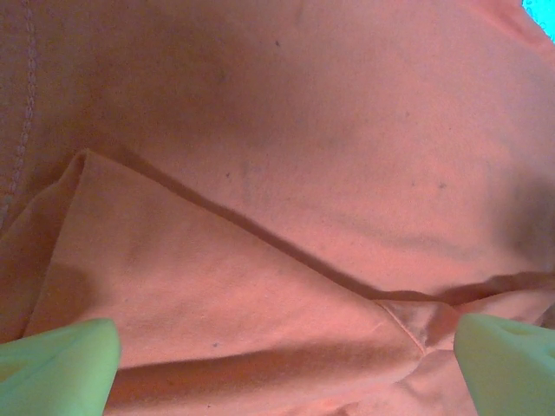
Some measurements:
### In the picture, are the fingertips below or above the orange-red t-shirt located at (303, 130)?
below

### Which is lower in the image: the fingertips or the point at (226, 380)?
the point at (226, 380)

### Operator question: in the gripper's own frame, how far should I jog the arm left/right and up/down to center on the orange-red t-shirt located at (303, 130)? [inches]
right: 0.3 and up: 1.4

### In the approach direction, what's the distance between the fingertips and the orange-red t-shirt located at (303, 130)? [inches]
3.4

